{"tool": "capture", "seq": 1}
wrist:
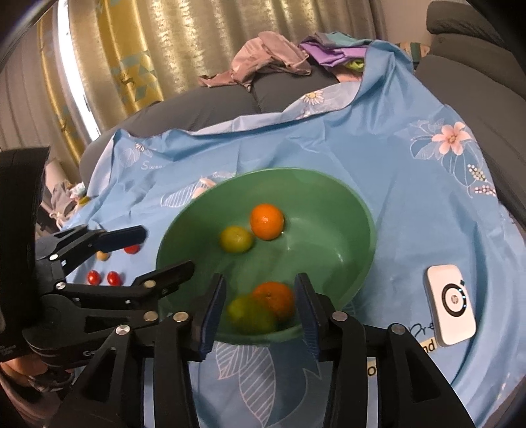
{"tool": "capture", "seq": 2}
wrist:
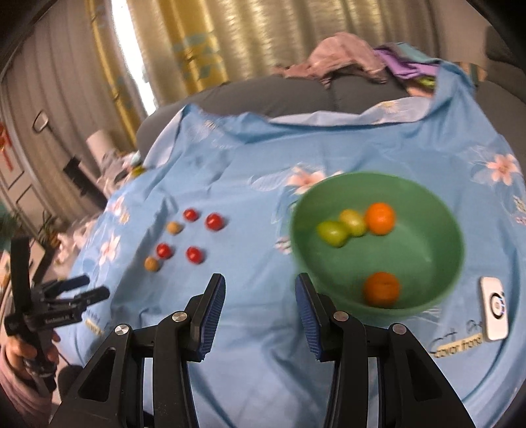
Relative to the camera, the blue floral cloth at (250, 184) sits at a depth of 15.2 inches.
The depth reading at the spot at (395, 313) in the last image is 4.5 inches.
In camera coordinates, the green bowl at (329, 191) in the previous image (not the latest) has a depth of 8.5 inches.
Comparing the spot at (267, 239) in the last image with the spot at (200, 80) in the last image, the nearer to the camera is the spot at (267, 239) in the last image.
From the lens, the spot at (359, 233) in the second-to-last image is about 6.7 inches away.
